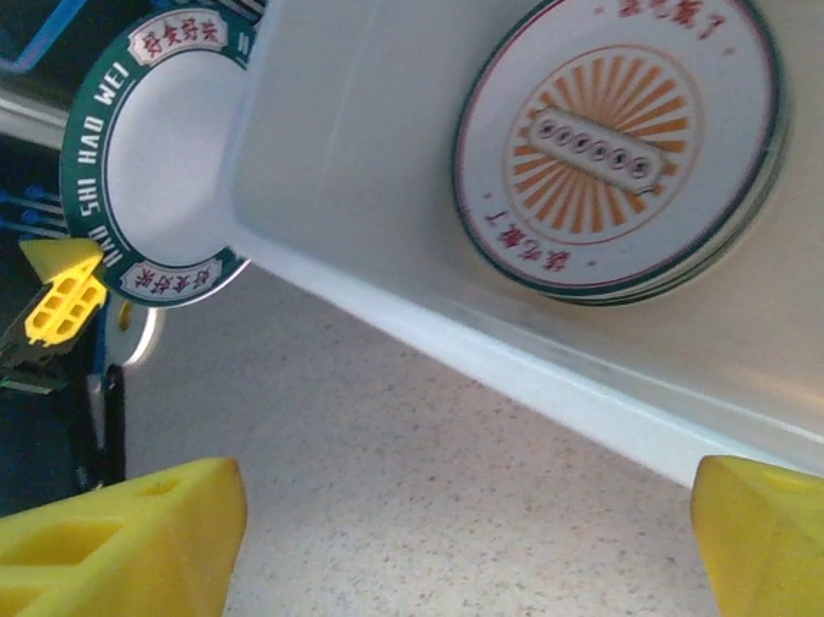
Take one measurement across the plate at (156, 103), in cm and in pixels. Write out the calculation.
True span ≈ 18.5 cm
Edge pixels: (149, 305), (160, 13)
Span in the image = √((160 - 149)² + (305 - 13)²) = 292 px
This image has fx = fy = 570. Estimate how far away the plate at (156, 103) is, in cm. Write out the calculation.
Distance = focal length · true span / span in the image = 570 · 18.5 / 292 = 36.1 cm
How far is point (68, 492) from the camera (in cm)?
70.6
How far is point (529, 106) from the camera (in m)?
0.332
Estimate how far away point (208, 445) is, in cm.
55.7
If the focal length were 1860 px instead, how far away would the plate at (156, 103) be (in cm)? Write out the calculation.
Distance = focal length · true span / span in the image = 1860 · 18.5 / 292 = 117.8 cm
